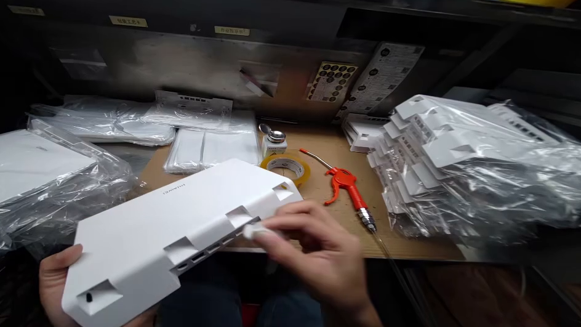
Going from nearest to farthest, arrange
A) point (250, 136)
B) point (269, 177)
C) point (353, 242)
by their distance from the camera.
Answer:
point (353, 242), point (269, 177), point (250, 136)

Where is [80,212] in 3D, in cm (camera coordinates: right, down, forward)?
(-33.4, 10.3, 25.6)

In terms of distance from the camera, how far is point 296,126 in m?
0.67

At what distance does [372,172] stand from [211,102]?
1.734 feet

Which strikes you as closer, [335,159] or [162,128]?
[162,128]

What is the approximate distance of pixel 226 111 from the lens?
0.57 metres

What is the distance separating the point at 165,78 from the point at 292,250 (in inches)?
31.20

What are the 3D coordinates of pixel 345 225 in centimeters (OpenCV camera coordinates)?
(10.8, 16.7, 41.8)

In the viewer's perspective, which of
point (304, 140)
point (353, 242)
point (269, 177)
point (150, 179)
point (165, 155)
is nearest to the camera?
point (353, 242)

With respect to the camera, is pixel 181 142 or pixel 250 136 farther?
pixel 250 136

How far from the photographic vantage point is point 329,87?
1.875 ft

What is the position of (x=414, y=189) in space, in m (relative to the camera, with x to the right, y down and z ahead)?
(0.213, 0.060, 0.380)

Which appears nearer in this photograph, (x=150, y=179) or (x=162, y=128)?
(x=150, y=179)

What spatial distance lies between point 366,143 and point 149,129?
1.882ft

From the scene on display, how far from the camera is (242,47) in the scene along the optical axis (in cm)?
71.0

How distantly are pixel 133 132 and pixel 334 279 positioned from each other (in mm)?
537

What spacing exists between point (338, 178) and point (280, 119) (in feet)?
1.08

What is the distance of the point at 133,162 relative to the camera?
410 millimetres

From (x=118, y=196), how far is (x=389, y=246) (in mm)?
522

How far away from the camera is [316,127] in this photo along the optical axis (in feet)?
2.24

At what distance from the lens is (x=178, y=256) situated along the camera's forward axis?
0.16 meters

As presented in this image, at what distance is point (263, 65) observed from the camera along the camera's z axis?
499 mm

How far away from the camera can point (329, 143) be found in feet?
2.04
